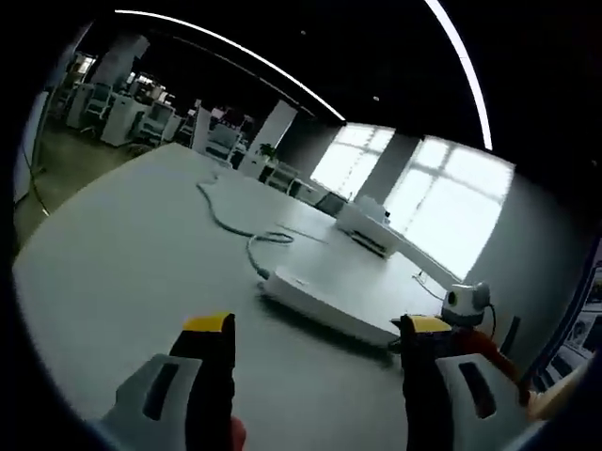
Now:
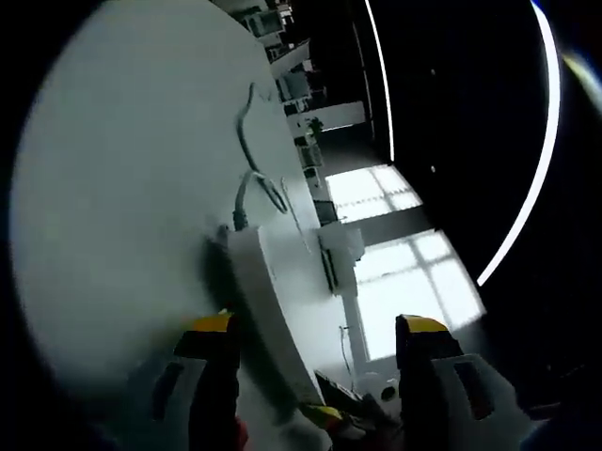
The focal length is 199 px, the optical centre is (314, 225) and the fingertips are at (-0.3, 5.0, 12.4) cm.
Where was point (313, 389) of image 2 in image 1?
[395, 336]
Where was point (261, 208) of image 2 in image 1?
[272, 254]
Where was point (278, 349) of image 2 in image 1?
[350, 327]
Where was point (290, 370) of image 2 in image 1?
[370, 335]
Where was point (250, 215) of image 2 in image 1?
[267, 266]
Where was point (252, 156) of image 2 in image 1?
[241, 230]
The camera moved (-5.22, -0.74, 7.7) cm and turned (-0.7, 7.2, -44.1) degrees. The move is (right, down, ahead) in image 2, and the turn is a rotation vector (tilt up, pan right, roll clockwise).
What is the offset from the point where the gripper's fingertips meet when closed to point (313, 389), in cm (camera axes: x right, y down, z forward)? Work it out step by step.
Match in image 1: (395, 336)
Lens distortion: too large to triangulate
Estimated depth ≈ 14.8 cm
Right of the camera ≈ -0.1 cm
Down from the camera ≈ 16.4 cm
From the fingertips = (right, down, depth) − fingertips = (-0.1, 16.4, 14.8) − (-0.3, 5.0, 12.4) = (0.2, 11.4, 2.4) cm
Between the fingers? no
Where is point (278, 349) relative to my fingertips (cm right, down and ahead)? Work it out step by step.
Match in image 1: (350, 327)
Lens distortion: too large to triangulate
Estimated depth ≈ 13.6 cm
Right of the camera ≈ -2.9 cm
Down from the camera ≈ 10.0 cm
From the fingertips = (right, down, depth) − fingertips = (-2.9, 10.0, 13.6) − (-0.3, 5.0, 12.4) = (-2.6, 5.0, 1.2) cm
Between the fingers? no
